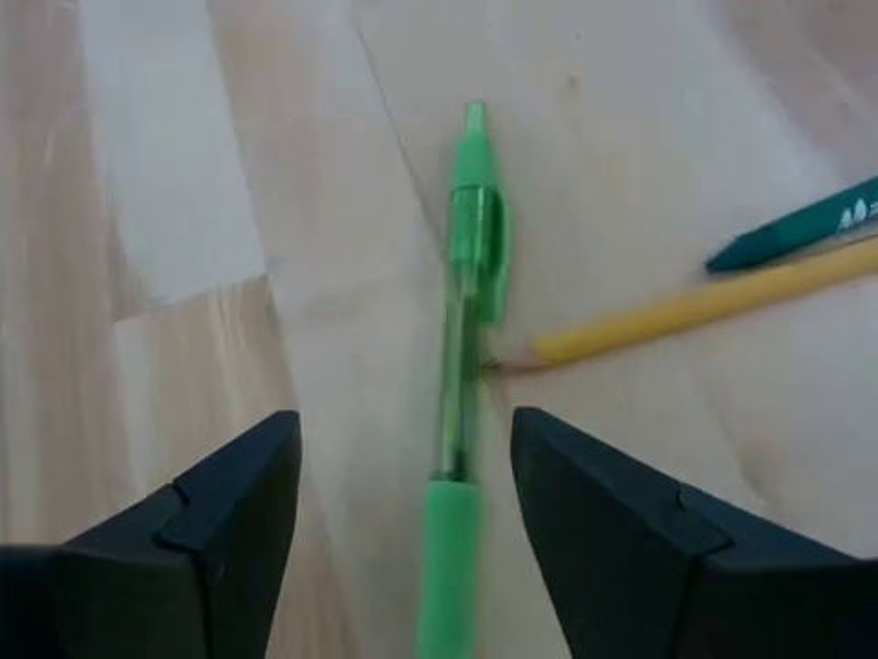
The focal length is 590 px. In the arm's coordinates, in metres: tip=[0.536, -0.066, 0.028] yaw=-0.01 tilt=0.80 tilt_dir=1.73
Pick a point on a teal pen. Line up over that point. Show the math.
Teal pen: at (827, 213)
Spot straight below the gripper: (420, 469)
Offset right in the picture ~ 0.094 m
Offset up in the picture ~ 0.051 m
Picture right, in the arm's axes = (cos(yaw), sin(yaw)) = (cos(-0.01), sin(-0.01)) = (1.000, -0.010)
Picture up, in the arm's axes = (-sin(yaw), cos(yaw)) = (0.010, 1.000)
Move = offset right * picture right + offset up * picture up = 0.094 * (1.000, -0.010) + 0.051 * (0.010, 1.000) = (0.095, 0.050) m
New position = tip + move = (0.536, -0.066) + (0.095, 0.050) = (0.631, -0.016) m
Length of the move = sqrt(0.095**2 + 0.050**2) = 0.107 m
Lined up before the move (within 0.02 m)? 0.107 >= 0.02, so no
